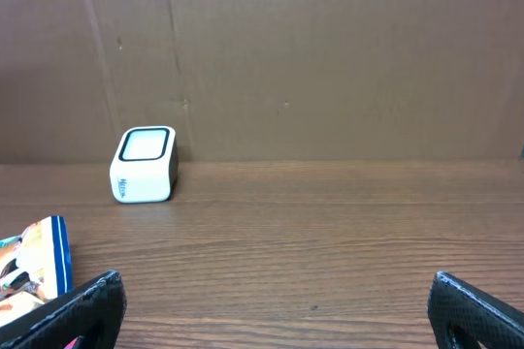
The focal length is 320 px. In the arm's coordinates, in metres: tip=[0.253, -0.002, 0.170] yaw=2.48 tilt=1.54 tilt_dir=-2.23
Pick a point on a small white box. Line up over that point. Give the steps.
Small white box: at (145, 164)
Spot straight below the gripper: below the picture
Error right in the picture ≈ -0.204 m
Error up in the picture ≈ 0.370 m
Picture right, in the arm's axes = (cos(yaw), sin(yaw)) = (cos(2.48), sin(2.48)) = (-0.789, 0.614)
Picture up, in the arm's axes = (-sin(yaw), cos(yaw)) = (-0.614, -0.789)
Move = error right × picture right + error up × picture up = -0.204 × (-0.789, 0.614) + 0.370 × (-0.614, -0.789) = (-0.066, -0.417) m
Target = tip + move = (0.253, -0.002) + (-0.066, -0.417) = (0.187, -0.419) m
Distance to move = √((-0.066)² + (-0.417)²) = 0.422 m
Lined up already (within 0.02 m)? 0.422 ≥ 0.02, so no
